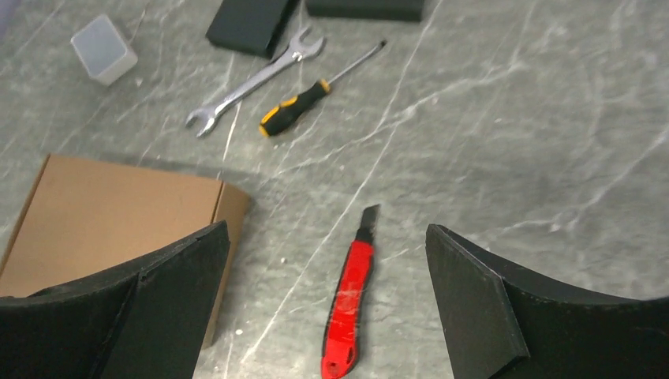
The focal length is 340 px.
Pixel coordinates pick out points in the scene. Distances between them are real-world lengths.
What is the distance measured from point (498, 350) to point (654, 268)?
0.37 m

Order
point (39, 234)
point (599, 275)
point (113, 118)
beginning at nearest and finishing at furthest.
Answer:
point (599, 275) → point (39, 234) → point (113, 118)

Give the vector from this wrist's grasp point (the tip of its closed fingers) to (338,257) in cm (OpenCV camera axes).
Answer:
(0.4, 6.0, 24.4)

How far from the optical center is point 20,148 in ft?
1.73

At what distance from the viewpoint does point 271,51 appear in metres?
0.48

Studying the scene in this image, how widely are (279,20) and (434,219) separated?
33.8cm

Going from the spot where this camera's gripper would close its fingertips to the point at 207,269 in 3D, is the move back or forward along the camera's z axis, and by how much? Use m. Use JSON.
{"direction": "back", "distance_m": 0.021}

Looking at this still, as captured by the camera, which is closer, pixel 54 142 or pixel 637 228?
pixel 637 228

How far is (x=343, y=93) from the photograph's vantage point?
44.6 centimetres

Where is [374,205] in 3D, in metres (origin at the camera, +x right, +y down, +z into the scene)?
(0.039, 0.021, 0.400)

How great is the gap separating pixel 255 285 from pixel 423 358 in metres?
0.20

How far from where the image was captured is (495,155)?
39.0 cm

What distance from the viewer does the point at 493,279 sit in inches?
3.29

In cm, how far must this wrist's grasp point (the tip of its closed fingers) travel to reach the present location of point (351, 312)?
23.2

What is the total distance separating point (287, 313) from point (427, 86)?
32.0 centimetres

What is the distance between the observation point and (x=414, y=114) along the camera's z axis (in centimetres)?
42.1

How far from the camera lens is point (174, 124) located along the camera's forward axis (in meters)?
0.48

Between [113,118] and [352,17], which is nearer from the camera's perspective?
[352,17]

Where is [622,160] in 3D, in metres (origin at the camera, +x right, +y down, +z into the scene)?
(0.302, -0.029, 0.364)

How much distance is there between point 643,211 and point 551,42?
0.715 ft

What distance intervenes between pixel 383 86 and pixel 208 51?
271 millimetres

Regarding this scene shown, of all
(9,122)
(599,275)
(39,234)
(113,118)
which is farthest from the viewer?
(9,122)

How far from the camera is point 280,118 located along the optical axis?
1.390 feet

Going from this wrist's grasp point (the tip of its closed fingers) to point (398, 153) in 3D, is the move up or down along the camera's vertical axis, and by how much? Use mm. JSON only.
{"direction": "up", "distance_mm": 60}

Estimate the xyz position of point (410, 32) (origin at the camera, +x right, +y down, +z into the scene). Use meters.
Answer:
(0.093, -0.205, 0.451)

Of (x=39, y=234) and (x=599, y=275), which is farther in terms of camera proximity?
(x=39, y=234)

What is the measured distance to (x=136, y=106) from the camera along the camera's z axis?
1.660 ft
